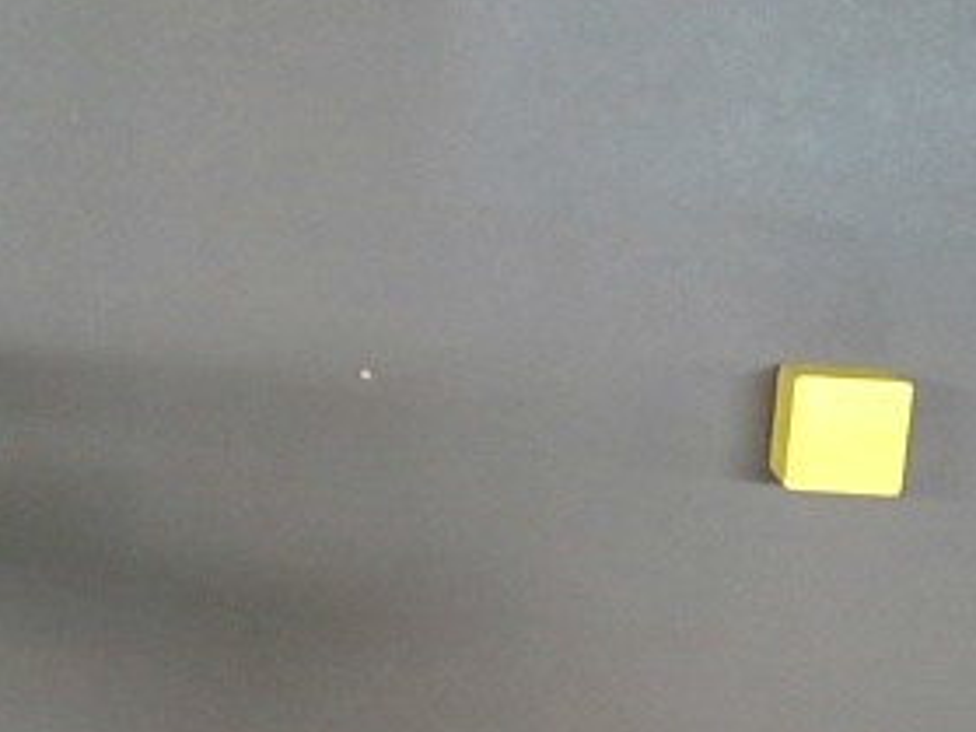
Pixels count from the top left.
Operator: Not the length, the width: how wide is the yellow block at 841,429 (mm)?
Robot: Roughly 57 millimeters.
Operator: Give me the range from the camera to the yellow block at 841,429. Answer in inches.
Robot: It's about 22.5 inches away.
